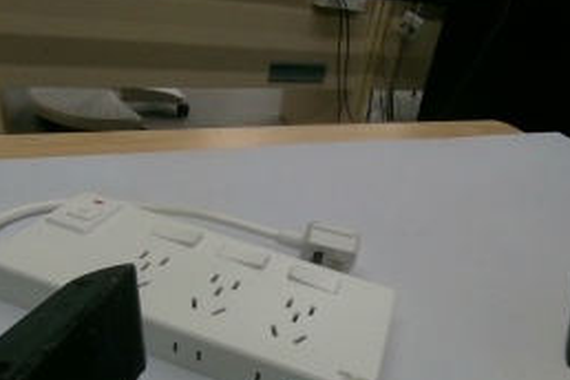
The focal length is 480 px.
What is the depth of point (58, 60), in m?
1.312
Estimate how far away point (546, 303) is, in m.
0.344
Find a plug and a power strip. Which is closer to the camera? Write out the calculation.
Plug: pixel (330, 244), depth ≈ 30.3 cm
Power strip: pixel (270, 323), depth ≈ 24.5 cm
Comparison: 24.5 < 30.3
Closer to the camera: power strip
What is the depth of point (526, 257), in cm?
39.3
